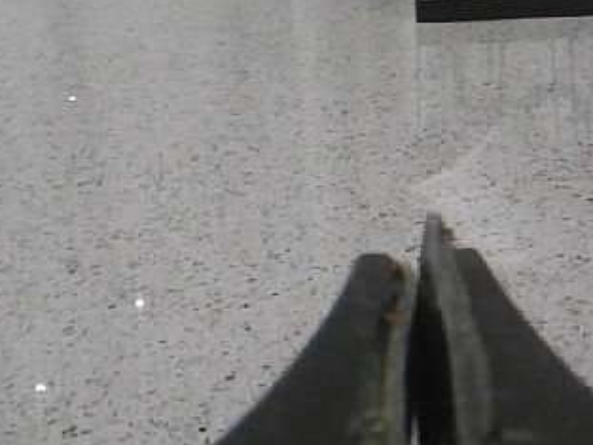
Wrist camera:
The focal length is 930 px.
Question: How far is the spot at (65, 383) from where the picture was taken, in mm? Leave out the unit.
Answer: 270

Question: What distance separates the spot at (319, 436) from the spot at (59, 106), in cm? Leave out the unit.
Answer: 40.5

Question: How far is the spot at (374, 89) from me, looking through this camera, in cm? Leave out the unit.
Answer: 44.4

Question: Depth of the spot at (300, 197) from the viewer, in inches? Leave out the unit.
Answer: 13.9

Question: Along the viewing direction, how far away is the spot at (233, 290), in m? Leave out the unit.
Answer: 0.302

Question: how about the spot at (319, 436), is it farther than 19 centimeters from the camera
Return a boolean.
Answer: False

